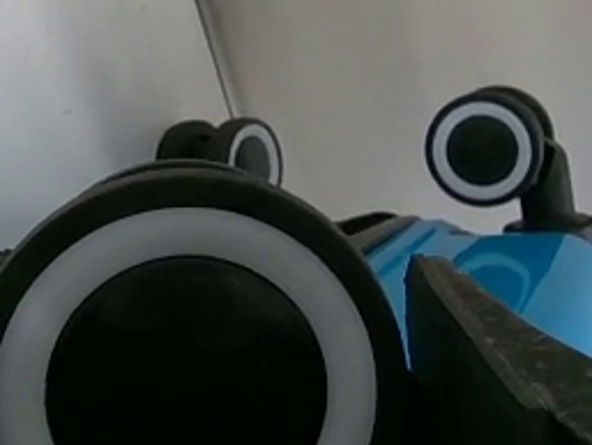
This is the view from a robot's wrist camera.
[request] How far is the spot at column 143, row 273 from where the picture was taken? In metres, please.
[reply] 0.105 m
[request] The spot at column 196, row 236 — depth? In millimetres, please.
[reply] 105 mm
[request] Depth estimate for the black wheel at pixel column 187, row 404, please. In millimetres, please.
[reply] 106 mm
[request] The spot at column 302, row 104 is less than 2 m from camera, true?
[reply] Yes
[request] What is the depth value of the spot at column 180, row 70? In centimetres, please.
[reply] 51.4 cm
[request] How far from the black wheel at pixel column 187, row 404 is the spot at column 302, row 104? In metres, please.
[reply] 0.529 m
